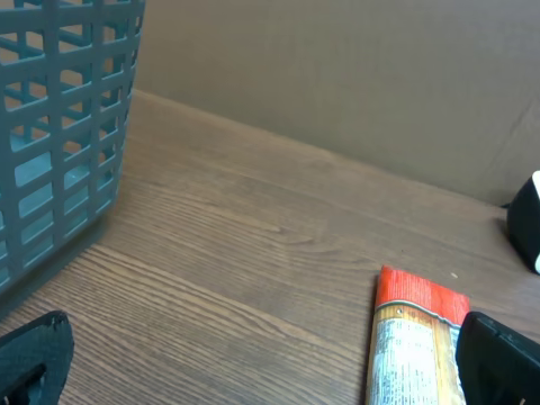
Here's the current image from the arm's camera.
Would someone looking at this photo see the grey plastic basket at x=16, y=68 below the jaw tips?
No.
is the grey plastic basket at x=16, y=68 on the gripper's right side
No.
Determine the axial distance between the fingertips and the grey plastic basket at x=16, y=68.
11.0 centimeters.
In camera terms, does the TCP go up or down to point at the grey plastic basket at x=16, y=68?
Up.
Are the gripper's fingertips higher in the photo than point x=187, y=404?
Yes.
